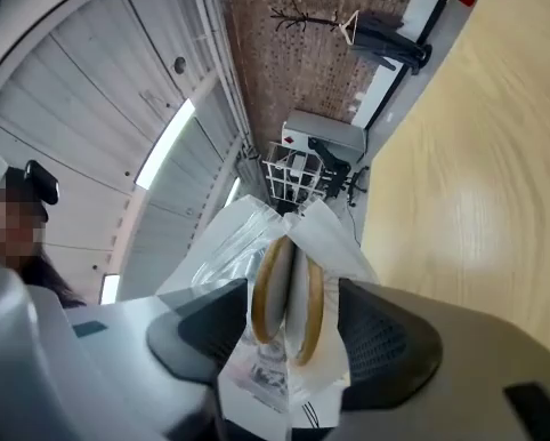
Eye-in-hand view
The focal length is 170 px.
| distance between the spot at pixel [443, 208] and the spot at pixel [398, 197] (metres) | 0.14 |
| range the spot at pixel [199, 178] to the spot at pixel [380, 129] (metres) | 3.39 |
| the spot at pixel [135, 163] to the spot at pixel [166, 66] straight line (metres) | 1.27 |
